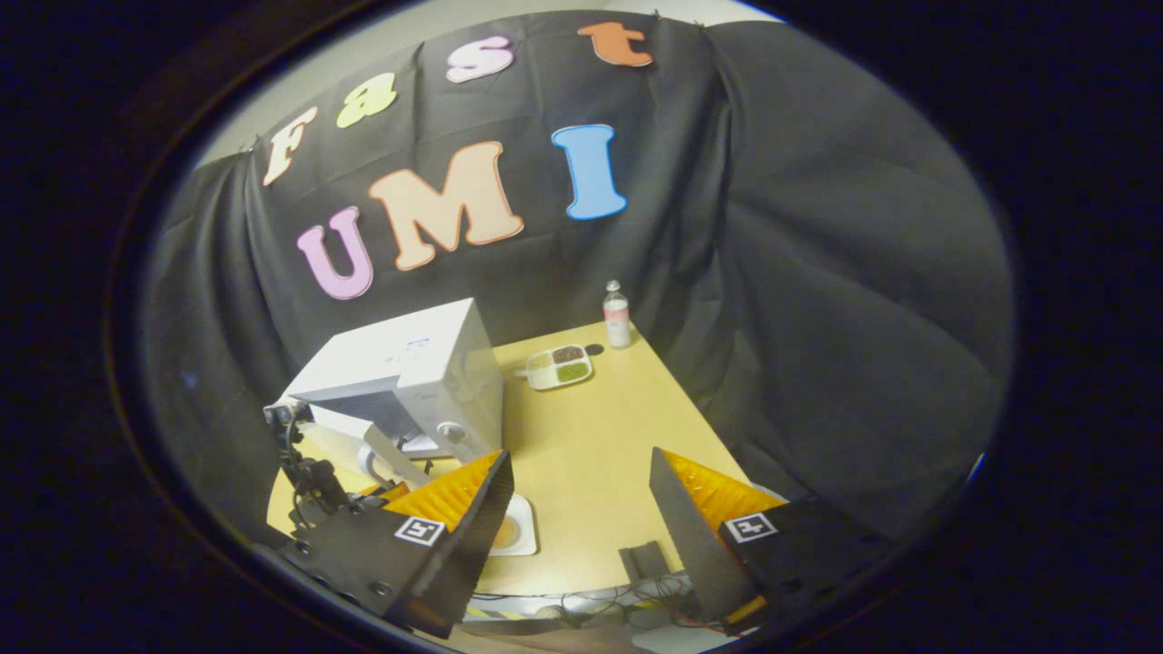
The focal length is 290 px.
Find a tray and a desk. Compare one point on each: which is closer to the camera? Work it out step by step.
Tray: pixel (559, 364), depth ≈ 72.3 cm
Desk: pixel (591, 454), depth ≈ 48.1 cm
Comparison: 48.1 < 72.3
Closer to the camera: desk
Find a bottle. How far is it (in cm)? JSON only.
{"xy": [618, 314], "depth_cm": 69.3}
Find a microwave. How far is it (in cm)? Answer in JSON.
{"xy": [410, 381], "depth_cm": 35.9}
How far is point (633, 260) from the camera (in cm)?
76.8
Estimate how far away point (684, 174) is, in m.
0.660
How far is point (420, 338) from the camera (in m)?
0.467
